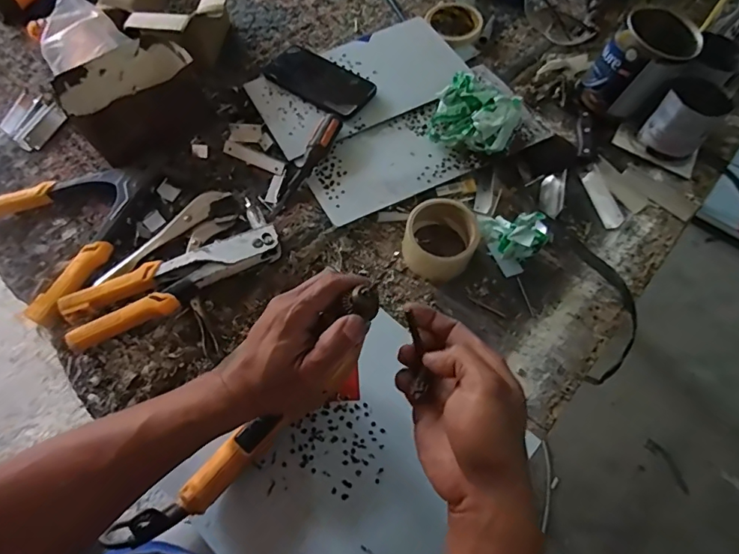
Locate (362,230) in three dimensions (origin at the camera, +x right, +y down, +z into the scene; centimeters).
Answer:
(-1.1, -5.9, 59.9)

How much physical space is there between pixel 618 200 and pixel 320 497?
53.4cm

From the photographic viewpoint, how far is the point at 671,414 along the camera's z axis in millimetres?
1461

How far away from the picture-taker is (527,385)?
521mm

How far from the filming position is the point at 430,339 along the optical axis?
35.7cm

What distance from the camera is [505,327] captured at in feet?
1.804

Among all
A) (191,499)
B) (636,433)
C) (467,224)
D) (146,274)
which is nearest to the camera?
(191,499)

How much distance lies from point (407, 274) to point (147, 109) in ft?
1.330

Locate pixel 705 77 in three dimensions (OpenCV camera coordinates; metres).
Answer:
(0.444, -0.265, 0.634)

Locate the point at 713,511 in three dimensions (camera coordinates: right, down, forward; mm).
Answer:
(923, 631, 1326)

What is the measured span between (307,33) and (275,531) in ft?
2.431

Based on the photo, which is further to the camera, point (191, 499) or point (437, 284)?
point (437, 284)

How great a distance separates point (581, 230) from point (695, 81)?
0.253 m

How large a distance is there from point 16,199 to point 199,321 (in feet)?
1.018

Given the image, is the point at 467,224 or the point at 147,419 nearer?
the point at 147,419

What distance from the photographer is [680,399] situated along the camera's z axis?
4.887 ft

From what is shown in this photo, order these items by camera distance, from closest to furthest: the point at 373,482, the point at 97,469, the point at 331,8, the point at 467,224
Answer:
the point at 97,469 < the point at 373,482 < the point at 467,224 < the point at 331,8

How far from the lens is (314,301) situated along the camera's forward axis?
35.0 centimetres

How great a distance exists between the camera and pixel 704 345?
1.608m

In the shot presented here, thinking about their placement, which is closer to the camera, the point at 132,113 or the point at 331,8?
the point at 132,113

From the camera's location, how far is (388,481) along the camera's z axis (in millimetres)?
462

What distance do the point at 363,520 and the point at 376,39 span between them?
68.6 cm

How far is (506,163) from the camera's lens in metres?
0.664
